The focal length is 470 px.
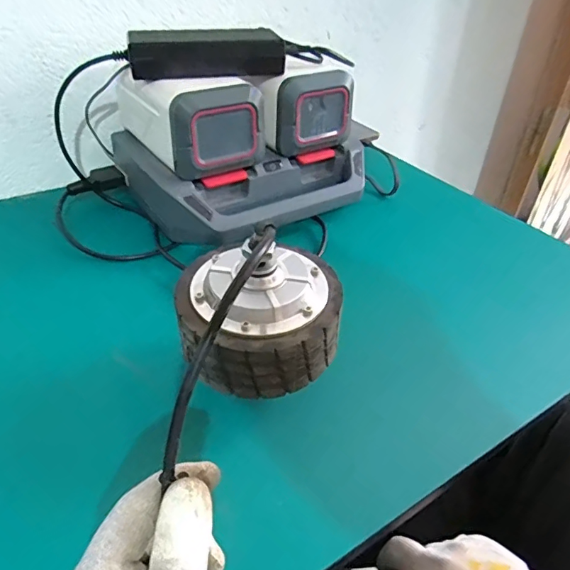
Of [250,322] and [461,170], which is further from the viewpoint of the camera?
[461,170]

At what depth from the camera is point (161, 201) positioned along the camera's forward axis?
1.779ft

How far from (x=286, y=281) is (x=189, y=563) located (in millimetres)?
191

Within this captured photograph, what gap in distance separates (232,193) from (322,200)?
0.114m

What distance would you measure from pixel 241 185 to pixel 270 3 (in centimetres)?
32.9

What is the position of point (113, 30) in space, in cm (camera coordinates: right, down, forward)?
(-22.1, -32.8, 60.8)

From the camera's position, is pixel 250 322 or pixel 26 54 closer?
pixel 250 322

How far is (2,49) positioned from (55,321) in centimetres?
33.0

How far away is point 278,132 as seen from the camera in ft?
1.877

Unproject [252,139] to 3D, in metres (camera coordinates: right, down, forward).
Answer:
(-0.037, -0.168, 0.541)

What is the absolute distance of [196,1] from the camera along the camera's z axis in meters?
0.642

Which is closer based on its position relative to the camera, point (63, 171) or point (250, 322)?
point (250, 322)

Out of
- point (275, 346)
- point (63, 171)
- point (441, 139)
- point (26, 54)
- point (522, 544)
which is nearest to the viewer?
point (275, 346)

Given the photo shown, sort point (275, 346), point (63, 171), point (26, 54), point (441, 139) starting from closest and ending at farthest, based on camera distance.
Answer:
1. point (275, 346)
2. point (26, 54)
3. point (63, 171)
4. point (441, 139)

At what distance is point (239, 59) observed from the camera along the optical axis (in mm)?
527

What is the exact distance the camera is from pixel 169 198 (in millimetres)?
526

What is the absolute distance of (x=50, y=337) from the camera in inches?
23.50

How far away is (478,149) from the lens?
1150 millimetres

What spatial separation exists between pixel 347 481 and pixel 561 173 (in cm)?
96.9

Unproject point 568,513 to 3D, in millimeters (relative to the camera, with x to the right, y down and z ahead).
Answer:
(286, 230, 474)

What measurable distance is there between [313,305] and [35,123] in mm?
496

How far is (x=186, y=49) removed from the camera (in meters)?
0.511

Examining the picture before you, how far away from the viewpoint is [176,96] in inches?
19.14
